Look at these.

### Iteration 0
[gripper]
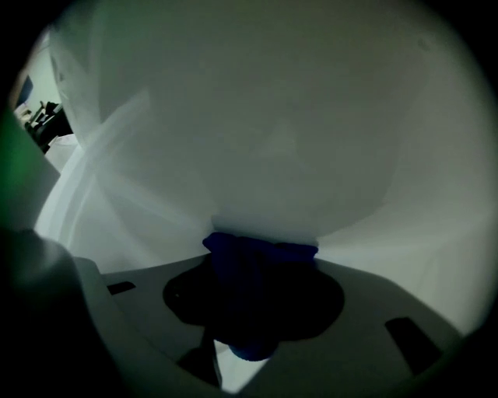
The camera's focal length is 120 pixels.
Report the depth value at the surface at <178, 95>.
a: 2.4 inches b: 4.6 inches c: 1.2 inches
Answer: a

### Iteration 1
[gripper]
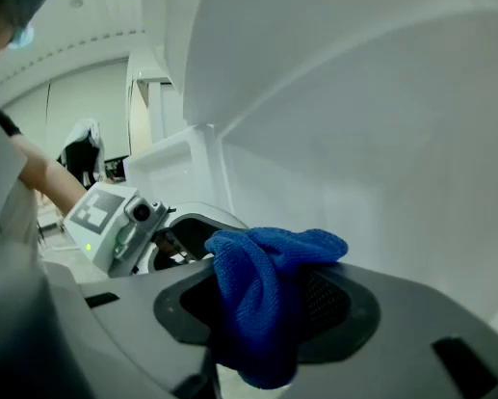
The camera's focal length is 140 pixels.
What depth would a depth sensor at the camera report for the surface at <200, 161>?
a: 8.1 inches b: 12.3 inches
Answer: a
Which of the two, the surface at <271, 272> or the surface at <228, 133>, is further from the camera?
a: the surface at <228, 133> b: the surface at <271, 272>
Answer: a
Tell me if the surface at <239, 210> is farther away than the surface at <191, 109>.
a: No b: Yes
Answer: b
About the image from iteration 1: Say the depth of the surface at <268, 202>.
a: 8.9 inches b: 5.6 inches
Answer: a
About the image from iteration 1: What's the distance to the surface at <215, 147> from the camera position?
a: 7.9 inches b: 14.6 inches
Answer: a

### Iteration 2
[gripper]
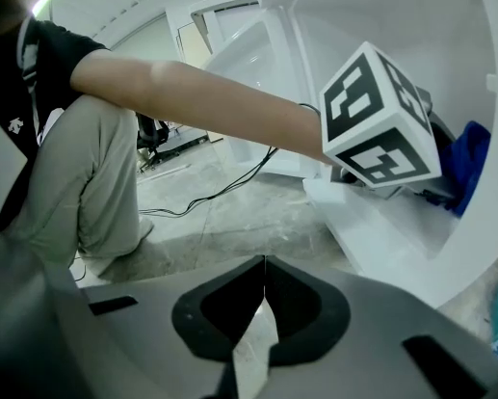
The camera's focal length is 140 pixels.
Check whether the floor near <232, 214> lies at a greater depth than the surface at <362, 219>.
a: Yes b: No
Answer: a
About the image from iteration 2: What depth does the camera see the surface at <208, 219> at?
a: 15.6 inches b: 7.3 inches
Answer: a
